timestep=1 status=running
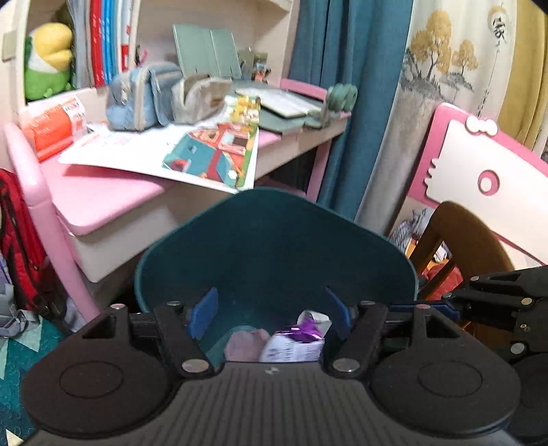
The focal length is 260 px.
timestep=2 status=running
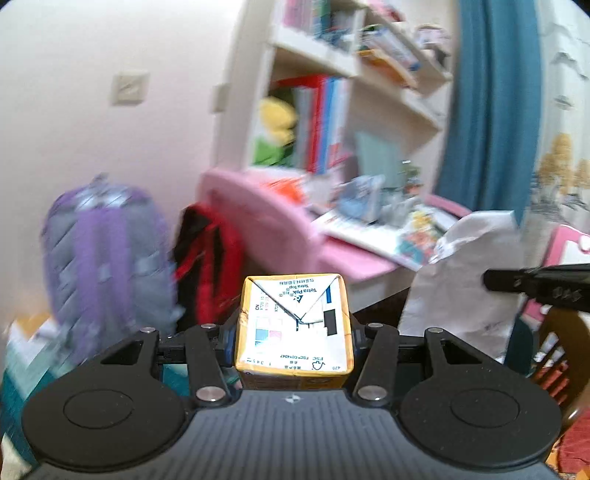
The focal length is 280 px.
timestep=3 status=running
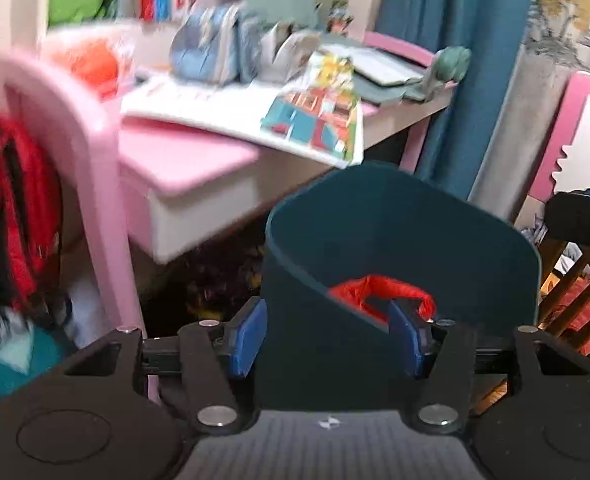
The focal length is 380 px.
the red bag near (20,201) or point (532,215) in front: red bag near (20,201)
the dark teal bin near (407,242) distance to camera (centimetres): 41.7
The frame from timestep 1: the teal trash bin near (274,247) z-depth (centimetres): 34.2
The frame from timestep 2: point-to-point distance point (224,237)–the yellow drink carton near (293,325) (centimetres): 53.5
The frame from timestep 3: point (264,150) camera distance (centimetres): 39.1
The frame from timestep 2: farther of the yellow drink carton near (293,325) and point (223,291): point (223,291)
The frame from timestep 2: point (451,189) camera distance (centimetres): 122.9
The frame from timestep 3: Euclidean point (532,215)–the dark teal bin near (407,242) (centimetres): 88.8
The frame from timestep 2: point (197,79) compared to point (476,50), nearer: point (197,79)
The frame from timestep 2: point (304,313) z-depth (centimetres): 10.8
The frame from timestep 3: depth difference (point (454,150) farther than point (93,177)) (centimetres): 87.8
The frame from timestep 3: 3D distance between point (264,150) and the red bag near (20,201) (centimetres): 38.9
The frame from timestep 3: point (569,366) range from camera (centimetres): 6.7
